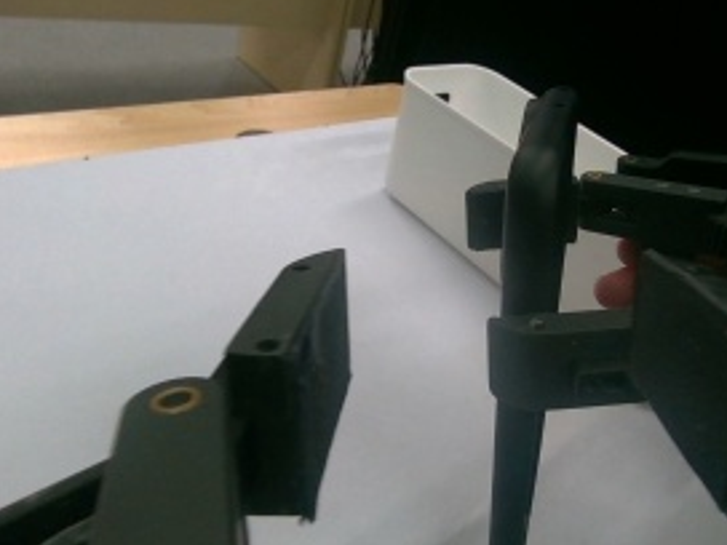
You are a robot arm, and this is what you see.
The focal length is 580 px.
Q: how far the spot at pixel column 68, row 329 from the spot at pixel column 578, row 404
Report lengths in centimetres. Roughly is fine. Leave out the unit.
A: 26
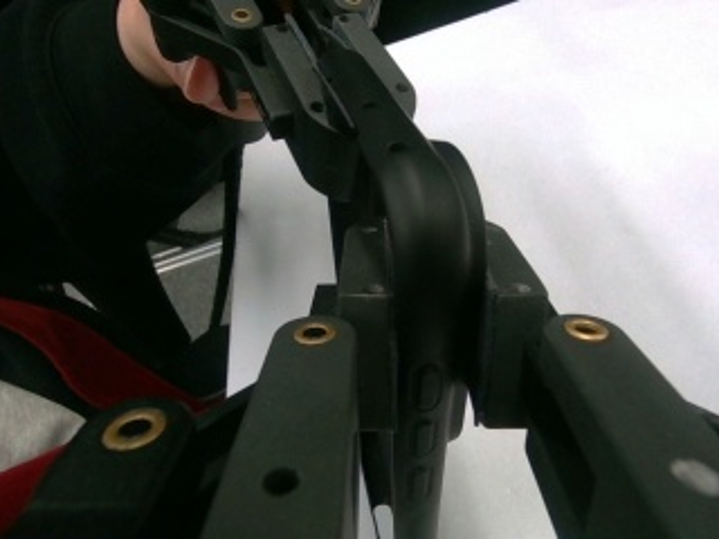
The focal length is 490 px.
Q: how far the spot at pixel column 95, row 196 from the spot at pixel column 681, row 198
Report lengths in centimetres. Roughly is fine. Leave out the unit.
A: 33
